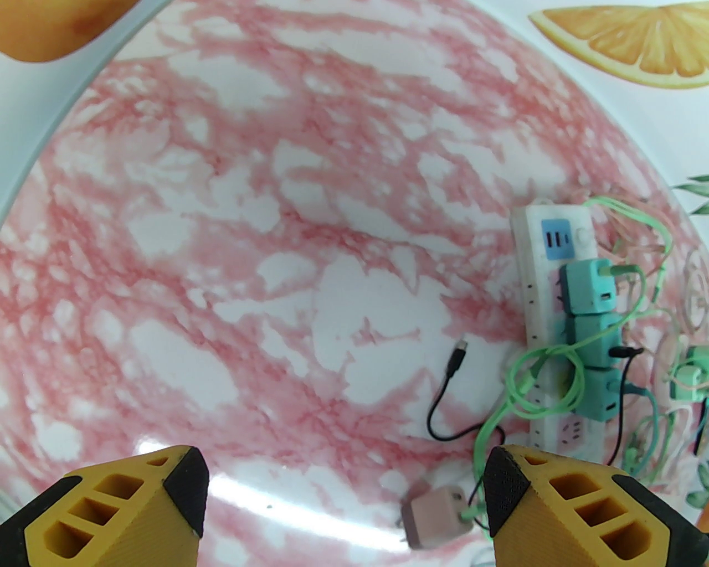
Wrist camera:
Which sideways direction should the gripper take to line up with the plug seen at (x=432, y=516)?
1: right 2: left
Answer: 1
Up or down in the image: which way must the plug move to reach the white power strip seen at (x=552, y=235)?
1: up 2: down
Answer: 1
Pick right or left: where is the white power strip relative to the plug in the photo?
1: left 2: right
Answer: 2
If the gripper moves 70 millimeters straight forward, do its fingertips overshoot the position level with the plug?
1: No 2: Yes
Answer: 2
